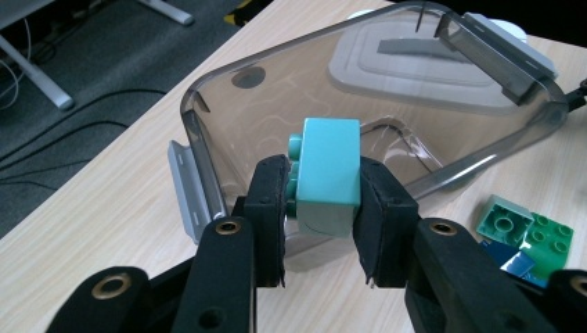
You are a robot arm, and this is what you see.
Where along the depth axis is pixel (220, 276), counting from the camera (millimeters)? 56 millimeters
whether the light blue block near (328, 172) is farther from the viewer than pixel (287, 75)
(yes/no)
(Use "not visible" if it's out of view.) no
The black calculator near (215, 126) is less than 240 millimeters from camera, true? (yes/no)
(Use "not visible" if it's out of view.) not visible
